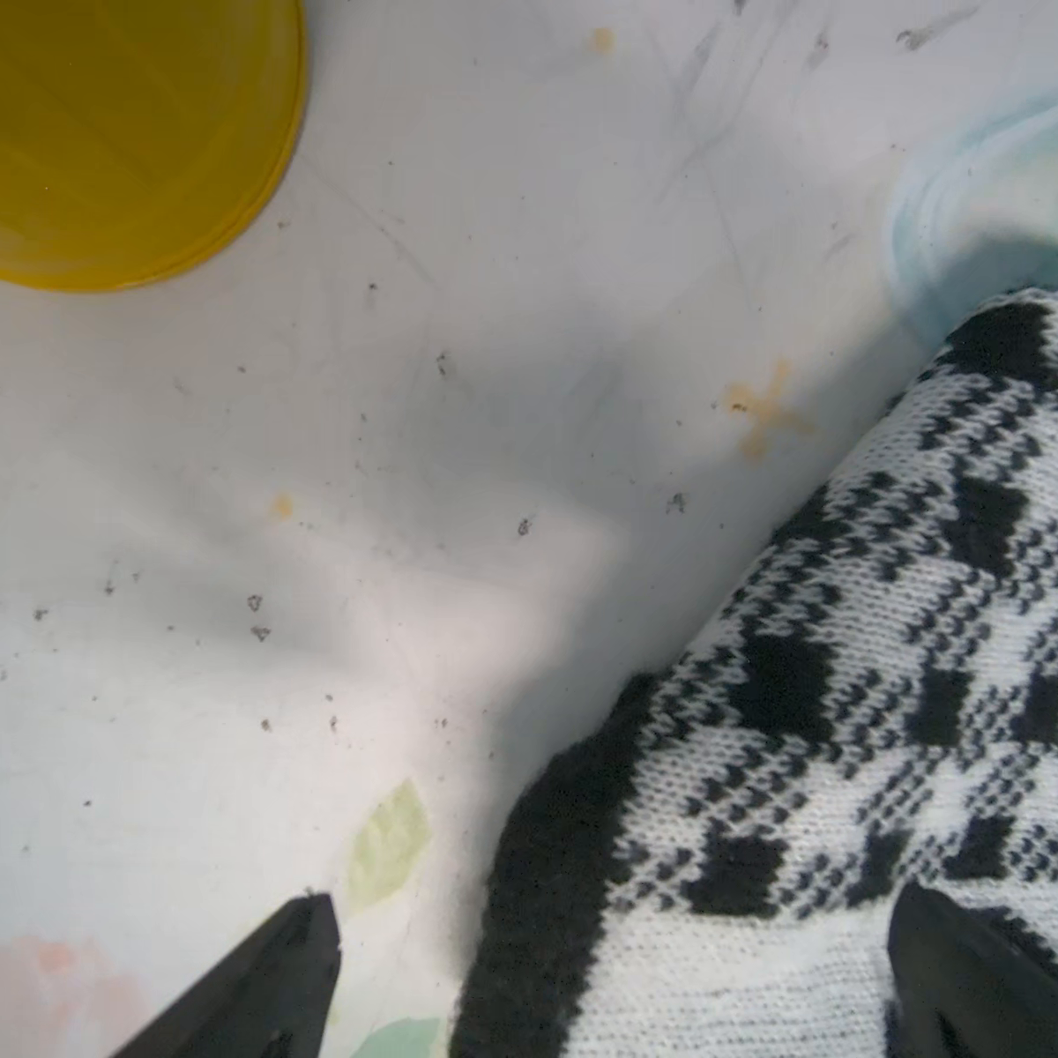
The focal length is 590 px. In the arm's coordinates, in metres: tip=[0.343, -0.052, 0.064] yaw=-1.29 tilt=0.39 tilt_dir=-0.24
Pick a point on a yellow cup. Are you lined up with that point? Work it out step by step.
Yellow cup: at (70, 141)
Spot straight below the gripper: (590, 820)
Offset right in the image ≈ -0.070 m
Offset up in the image ≈ 0.104 m
Image right, in the arm's axes = (cos(yaw), sin(yaw)) = (cos(-1.29), sin(-1.29)) = (0.277, -0.961)
Image up, in the arm's axes = (-sin(yaw), cos(yaw)) = (0.961, 0.277)
Move = offset right × image right + offset up × image up = -0.070 × (0.277, -0.961) + 0.104 × (0.961, 0.277) = (0.081, 0.096) m
Goal = tip + move = (0.343, -0.052) + (0.081, 0.096) = (0.424, 0.044) m
Length of the move = √(0.081² + 0.096²) = 0.126 m
Lined up (within 0.02 m)? 0.126 ≥ 0.02, so no
